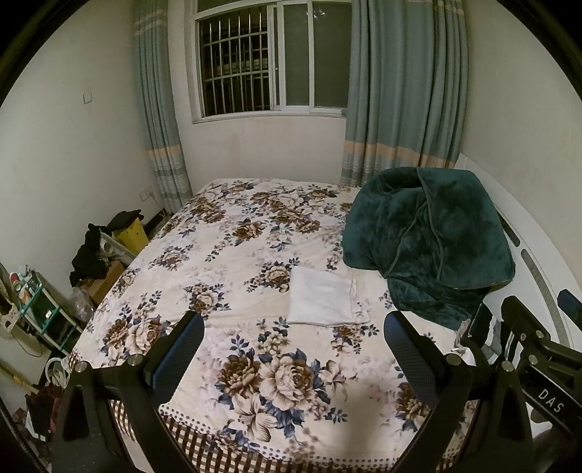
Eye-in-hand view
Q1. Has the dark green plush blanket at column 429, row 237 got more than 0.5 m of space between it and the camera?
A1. Yes

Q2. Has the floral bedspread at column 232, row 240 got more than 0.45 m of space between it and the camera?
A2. Yes

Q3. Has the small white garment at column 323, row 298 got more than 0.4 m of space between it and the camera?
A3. Yes

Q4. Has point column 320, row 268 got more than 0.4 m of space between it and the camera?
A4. Yes

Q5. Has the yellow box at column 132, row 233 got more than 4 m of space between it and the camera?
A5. No

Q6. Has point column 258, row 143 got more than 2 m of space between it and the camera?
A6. No

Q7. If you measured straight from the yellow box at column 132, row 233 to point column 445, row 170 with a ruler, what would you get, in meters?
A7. About 2.22 m, straight-line.

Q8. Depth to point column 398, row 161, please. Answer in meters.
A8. Close to 1.43 m.

